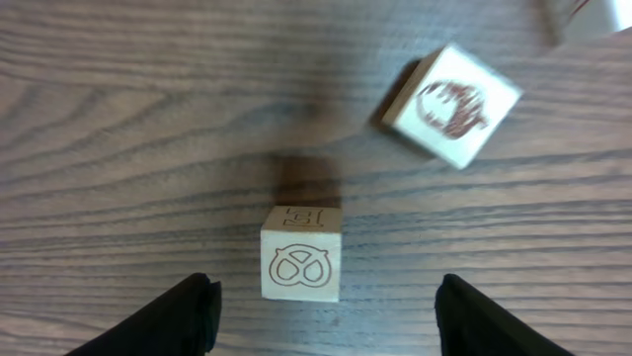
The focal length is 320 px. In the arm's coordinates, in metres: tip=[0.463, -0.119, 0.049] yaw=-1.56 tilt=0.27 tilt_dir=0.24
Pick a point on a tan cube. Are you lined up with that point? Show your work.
Tan cube: at (301, 230)
Spot straight below the gripper: (318, 257)
Error right in the image ≈ -0.007 m
Error up in the image ≈ 0.010 m
Image right, in the arm's axes = (cos(yaw), sin(yaw)) = (cos(-1.56), sin(-1.56)) = (0.011, -1.000)
Image up, in the arm's axes = (-sin(yaw), cos(yaw)) = (1.000, 0.011)
Move = error right * image right + error up * image up = -0.007 * (0.011, -1.000) + 0.010 * (1.000, 0.011) = (0.010, 0.007) m
Goal = tip + move = (0.463, -0.119) + (0.010, 0.007) = (0.473, -0.112) m
Length of the move = sqrt(0.010^2 + 0.007^2) = 0.012 m
Lined up (within 0.02 m)? 0.012 < 0.02, so yes
